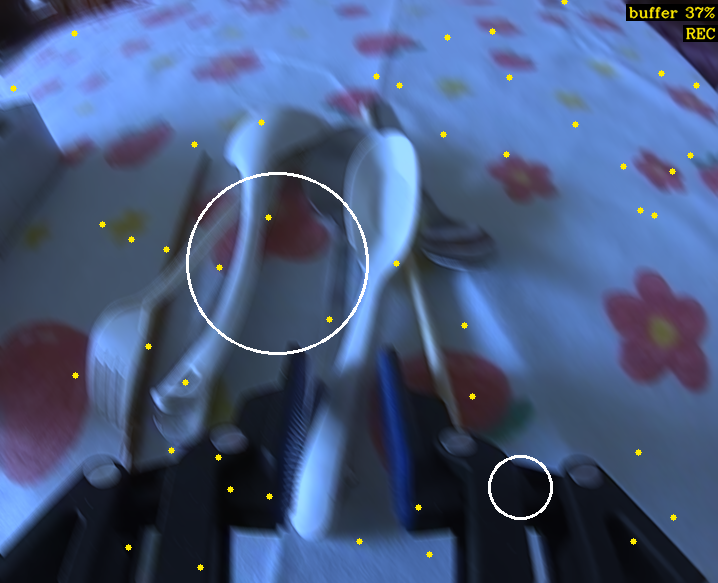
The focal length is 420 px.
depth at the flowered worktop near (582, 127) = 21.1cm
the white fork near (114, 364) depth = 12.5cm
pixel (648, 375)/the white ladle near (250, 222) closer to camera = pixel (648, 375)
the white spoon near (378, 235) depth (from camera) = 15.9cm
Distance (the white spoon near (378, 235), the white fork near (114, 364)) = 10.9cm
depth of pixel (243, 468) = 7.4cm
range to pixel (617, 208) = 17.3cm
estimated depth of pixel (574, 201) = 17.7cm
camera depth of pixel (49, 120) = 28.0cm
